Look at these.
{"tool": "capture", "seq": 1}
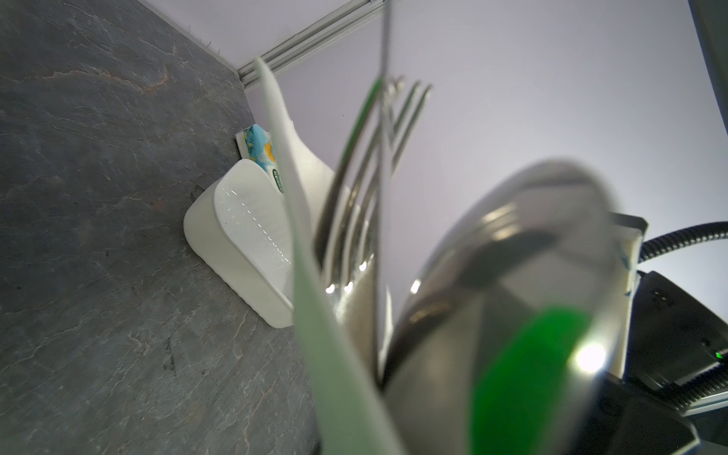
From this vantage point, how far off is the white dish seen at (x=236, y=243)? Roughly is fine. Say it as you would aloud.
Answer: Thirty centimetres.
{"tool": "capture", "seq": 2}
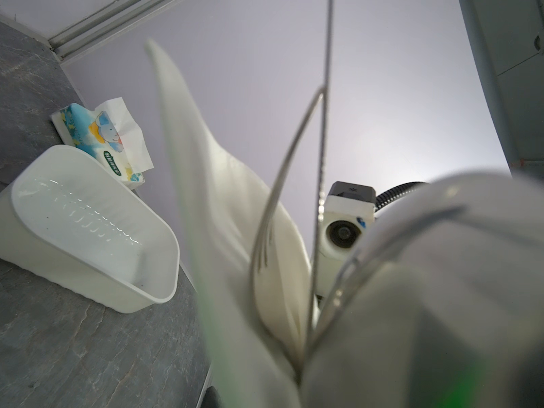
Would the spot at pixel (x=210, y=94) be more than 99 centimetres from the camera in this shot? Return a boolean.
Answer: False
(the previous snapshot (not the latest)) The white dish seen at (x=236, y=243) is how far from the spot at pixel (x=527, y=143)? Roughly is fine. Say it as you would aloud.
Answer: Sixty-two centimetres.
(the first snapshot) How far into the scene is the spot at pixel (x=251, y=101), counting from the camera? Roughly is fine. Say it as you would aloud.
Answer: Sixty-two centimetres.
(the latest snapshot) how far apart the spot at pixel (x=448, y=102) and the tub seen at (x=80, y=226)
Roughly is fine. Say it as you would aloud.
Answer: Eighty-seven centimetres.
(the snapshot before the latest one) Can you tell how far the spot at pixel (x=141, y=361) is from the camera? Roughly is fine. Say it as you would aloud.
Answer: Twenty-three centimetres.
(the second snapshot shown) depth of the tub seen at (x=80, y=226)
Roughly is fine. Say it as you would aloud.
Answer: Thirty-eight centimetres.
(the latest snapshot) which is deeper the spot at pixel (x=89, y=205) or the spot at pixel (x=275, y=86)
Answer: The spot at pixel (x=275, y=86).
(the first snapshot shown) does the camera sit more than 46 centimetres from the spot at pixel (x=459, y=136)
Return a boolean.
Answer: True
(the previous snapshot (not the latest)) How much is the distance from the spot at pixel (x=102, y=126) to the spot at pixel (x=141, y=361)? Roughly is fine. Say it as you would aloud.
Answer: Twenty-three centimetres.
